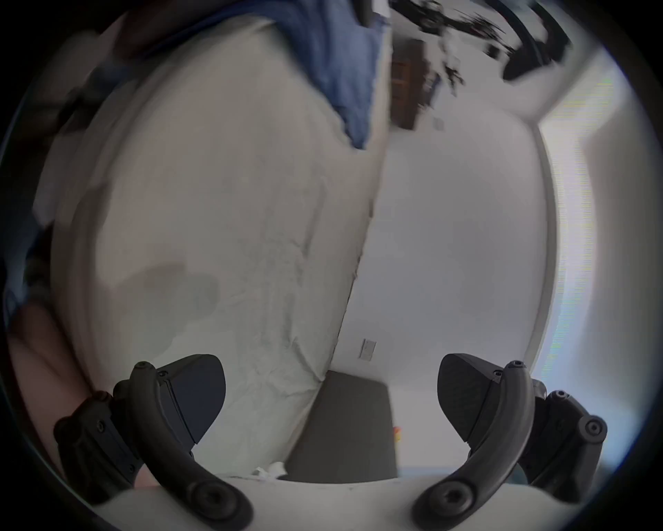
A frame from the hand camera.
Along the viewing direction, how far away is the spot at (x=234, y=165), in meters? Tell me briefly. The spot at (x=234, y=165) sits 0.130 m from the camera.
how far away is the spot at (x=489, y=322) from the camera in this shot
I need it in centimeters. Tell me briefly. The camera is separated from the spot at (x=489, y=322) by 126.9 cm.
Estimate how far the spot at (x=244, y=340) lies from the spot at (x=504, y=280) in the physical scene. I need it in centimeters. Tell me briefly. distance from the spot at (x=504, y=280) to the spot at (x=244, y=340) is roughly 190.4 cm
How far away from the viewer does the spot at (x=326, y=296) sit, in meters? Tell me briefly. Looking through the camera, the spot at (x=326, y=296) is about 0.611 m away.
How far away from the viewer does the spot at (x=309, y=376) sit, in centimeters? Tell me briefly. The estimated depth of the spot at (x=309, y=376) from the camera is 64.1 cm.
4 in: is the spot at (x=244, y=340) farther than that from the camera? yes
